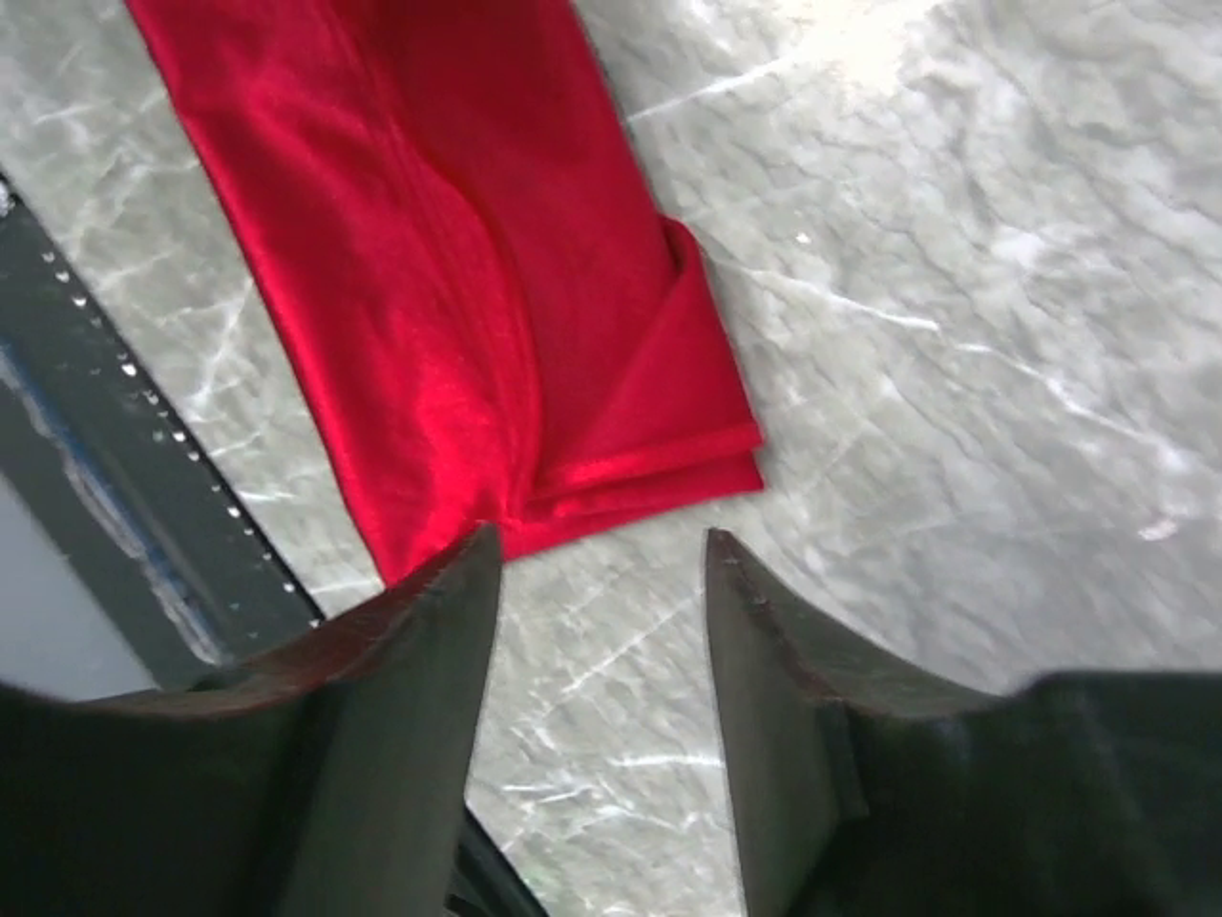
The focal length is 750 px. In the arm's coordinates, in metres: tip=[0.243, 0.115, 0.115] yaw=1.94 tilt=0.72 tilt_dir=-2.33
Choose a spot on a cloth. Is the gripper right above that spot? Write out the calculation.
Cloth: pixel (499, 325)
Spot straight below the gripper: (710, 454)
Offset right in the picture ≈ -0.080 m
Offset up in the picture ≈ 0.035 m
Picture right, in the arm's axes = (cos(yaw), sin(yaw)) = (cos(1.94), sin(1.94)) = (-0.361, 0.933)
Picture up, in the arm's axes = (-sin(yaw), cos(yaw)) = (-0.933, -0.361)
Move = offset right × picture right + offset up × picture up = -0.080 × (-0.361, 0.933) + 0.035 × (-0.933, -0.361) = (-0.004, -0.087) m
New position = tip + move = (0.243, 0.115) + (-0.004, -0.087) = (0.239, 0.028) m
Distance to move = √((-0.004)² + (-0.087)²) = 0.087 m
Lined up (within 0.02 m)? 0.087 ≥ 0.02, so no
